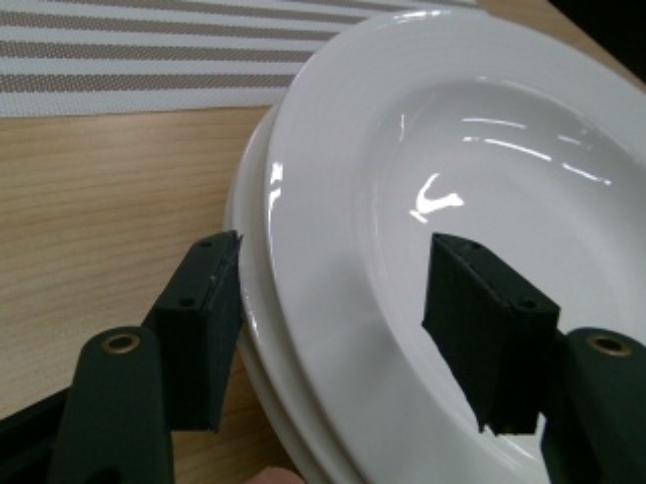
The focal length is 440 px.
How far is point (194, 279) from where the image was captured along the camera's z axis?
78 mm

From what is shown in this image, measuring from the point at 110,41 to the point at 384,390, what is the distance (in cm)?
21.0

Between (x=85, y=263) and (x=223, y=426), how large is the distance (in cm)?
7.1

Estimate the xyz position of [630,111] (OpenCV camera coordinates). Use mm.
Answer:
(141, -60, 208)

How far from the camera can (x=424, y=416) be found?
9.5 cm

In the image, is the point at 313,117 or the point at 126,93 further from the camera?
the point at 126,93

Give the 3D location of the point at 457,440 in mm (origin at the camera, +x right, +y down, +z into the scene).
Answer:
(29, 43, 96)

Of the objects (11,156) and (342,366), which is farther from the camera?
(11,156)

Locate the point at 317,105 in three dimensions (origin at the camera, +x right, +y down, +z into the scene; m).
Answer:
(-0.002, -0.042, 0.135)

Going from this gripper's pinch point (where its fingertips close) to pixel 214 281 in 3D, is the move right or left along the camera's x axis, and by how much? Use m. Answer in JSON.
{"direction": "left", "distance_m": 0.023}

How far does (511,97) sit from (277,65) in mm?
130

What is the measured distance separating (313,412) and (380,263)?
7.5cm

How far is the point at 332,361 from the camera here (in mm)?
91

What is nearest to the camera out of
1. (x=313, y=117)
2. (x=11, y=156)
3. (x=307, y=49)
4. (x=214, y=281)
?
(x=214, y=281)

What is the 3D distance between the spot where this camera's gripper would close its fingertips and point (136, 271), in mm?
76

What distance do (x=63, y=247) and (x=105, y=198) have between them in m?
0.03

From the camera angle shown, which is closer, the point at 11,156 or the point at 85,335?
the point at 85,335

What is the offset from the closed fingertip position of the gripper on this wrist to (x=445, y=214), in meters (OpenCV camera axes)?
(0.047, -0.019, 0.069)

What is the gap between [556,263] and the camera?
19.5cm

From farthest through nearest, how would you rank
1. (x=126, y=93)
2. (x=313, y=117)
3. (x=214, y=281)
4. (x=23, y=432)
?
(x=126, y=93)
(x=313, y=117)
(x=214, y=281)
(x=23, y=432)

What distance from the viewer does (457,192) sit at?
18.9 cm

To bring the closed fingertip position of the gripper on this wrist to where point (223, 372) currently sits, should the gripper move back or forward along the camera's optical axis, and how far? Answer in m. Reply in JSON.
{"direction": "back", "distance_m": 0.034}

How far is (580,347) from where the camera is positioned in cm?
6.7

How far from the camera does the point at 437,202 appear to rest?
183 millimetres

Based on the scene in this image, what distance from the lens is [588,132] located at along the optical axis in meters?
0.20

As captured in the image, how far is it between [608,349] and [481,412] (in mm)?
22

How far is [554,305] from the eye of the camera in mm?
72
